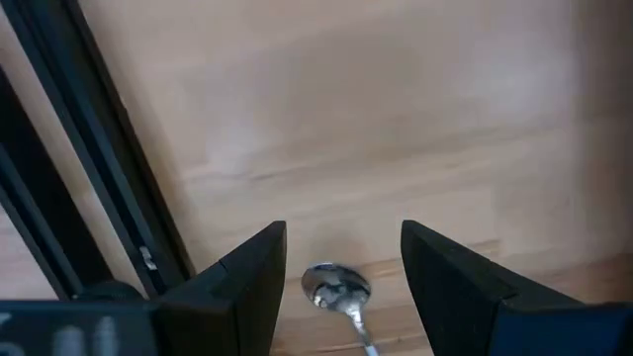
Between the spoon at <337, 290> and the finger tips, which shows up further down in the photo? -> The spoon at <337, 290>.
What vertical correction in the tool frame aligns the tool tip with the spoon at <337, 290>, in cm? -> 6.3 cm down.
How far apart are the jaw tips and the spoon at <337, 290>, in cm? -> Approx. 8.1 cm.
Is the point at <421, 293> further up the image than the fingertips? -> No.
